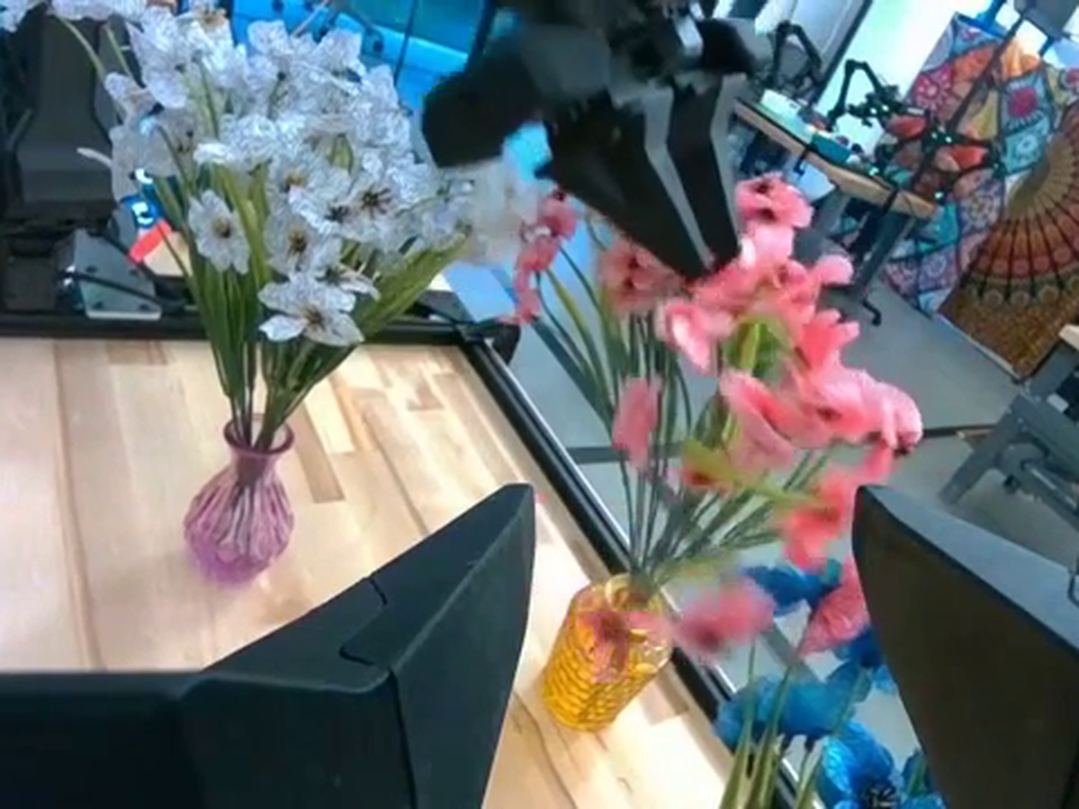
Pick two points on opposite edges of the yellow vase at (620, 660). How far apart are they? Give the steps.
Actual span ~ 6.8 cm
Edges: (557, 635), (655, 675)
Span in pixels = sqrt((655 - 557)**2 + (675 - 635)**2) = 106 px
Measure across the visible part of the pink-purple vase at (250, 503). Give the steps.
Actual span ~ 5.7 cm
Edges: (189, 503), (288, 503)
Span in pixels = 288 - 189 = 99 px
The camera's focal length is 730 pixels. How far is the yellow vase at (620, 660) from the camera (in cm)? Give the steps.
Depth = focal length * actual span / span in pixels = 730 * 6.8 / 106 = 46.8 cm
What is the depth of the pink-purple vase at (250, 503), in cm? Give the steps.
Depth = focal length * actual span / span in pixels = 730 * 5.7 / 99 = 42.0 cm
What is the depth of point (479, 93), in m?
0.232
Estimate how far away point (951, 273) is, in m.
4.784
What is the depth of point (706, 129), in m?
0.319
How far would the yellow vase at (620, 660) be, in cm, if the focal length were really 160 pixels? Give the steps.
Depth = focal length * actual span / span in pixels = 160 * 6.8 / 106 = 10.3 cm
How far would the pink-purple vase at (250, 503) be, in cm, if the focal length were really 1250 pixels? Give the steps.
Depth = focal length * actual span / span in pixels = 1250 * 5.7 / 99 = 72.0 cm
